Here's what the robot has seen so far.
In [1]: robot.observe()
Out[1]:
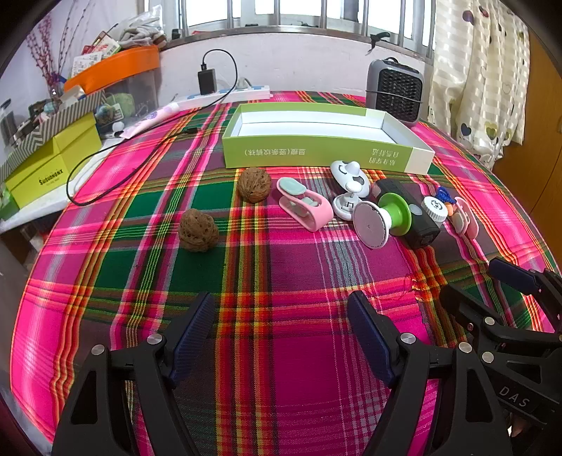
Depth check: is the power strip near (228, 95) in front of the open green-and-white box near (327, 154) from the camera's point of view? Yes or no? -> no
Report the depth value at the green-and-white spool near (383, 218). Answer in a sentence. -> I'd estimate 12 centimeters.
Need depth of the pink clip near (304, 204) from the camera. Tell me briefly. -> Depth: 15 centimeters.
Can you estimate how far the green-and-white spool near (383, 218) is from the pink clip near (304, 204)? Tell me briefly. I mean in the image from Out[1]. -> About 5 centimeters, straight-line.
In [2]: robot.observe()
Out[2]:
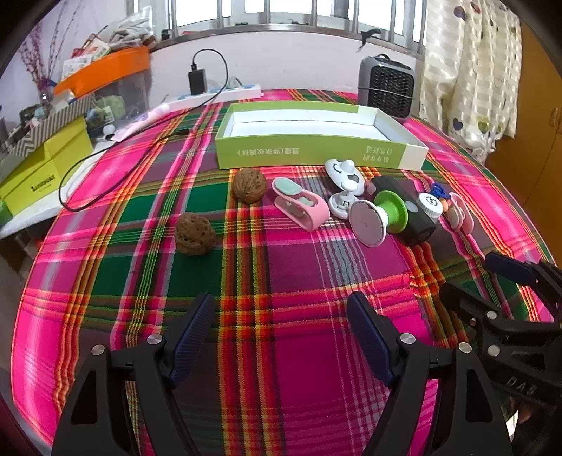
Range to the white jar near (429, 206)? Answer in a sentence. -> The depth is 15 centimeters.
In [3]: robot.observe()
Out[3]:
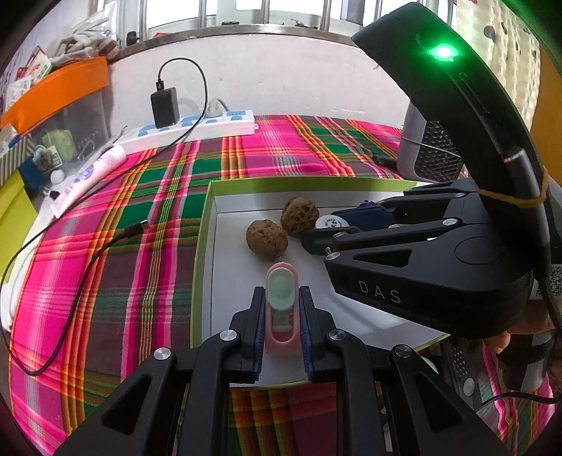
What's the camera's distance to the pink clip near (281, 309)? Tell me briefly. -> Looks like 10 centimeters.
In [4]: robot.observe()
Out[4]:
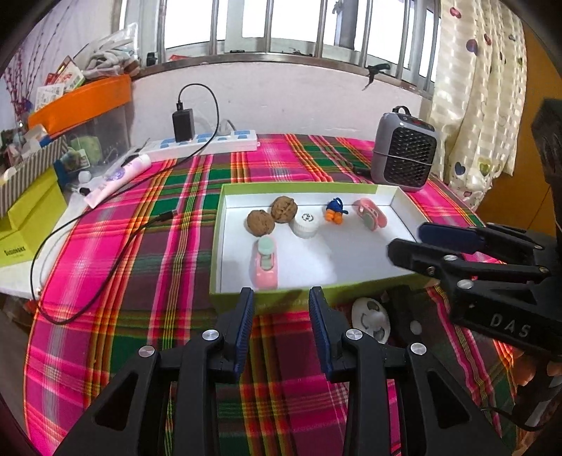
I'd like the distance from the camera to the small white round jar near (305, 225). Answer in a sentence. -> I'd say 22 centimeters.
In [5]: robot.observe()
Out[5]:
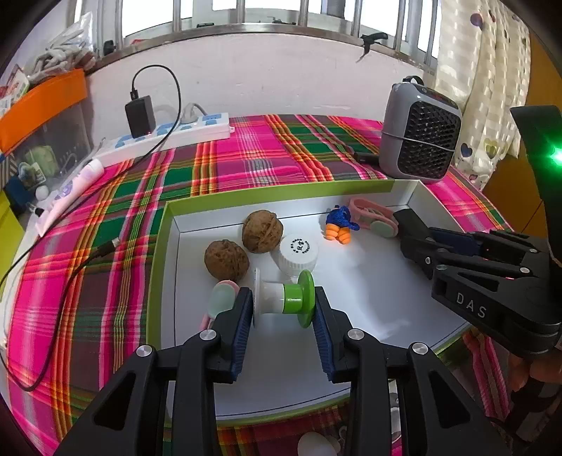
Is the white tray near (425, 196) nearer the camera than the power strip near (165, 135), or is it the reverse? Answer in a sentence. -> The white tray is closer to the camera.
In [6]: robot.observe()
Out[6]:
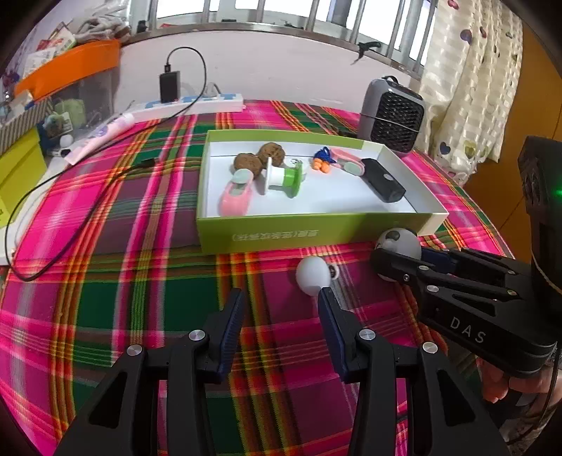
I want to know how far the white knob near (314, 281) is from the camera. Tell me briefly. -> Close to 13 centimeters.
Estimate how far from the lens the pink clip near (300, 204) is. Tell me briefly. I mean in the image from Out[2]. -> 15 centimeters or so.
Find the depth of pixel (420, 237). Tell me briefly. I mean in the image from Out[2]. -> 14 centimeters from the camera.
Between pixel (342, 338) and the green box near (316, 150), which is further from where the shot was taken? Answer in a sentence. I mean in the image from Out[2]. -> The green box near (316, 150) is the more distant one.
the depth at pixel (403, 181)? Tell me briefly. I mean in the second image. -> 20 centimeters.
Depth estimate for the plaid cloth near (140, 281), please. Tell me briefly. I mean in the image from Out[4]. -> Looks like 18 centimeters.
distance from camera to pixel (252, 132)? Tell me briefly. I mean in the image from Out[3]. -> Somewhere near 32 centimeters.
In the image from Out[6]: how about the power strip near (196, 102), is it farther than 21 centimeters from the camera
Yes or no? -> yes
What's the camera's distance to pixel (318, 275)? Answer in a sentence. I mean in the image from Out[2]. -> It's roughly 13 centimeters from the lens.
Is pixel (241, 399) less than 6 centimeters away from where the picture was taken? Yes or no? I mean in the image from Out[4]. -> no
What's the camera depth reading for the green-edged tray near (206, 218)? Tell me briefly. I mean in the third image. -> Depth: 15 centimeters.
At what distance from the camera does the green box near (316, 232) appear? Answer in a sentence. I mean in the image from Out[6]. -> I'd estimate 15 centimeters.
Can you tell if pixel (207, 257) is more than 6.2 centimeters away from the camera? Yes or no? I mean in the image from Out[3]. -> yes
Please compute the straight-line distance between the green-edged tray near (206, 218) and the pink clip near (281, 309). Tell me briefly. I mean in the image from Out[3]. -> Just about 8 centimeters.
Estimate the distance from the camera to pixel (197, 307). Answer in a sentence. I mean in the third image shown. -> I'd estimate 10 centimeters.
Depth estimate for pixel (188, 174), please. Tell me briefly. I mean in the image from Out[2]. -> Approximately 21 centimeters.
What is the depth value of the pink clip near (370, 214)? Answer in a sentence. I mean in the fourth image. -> It's about 25 centimeters away.
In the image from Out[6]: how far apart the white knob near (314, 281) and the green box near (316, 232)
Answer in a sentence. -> They're about 4 centimeters apart.
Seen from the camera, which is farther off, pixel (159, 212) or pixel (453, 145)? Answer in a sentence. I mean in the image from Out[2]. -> Pixel (453, 145) is further away.
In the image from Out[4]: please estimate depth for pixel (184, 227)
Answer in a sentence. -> Its depth is about 24 centimeters.
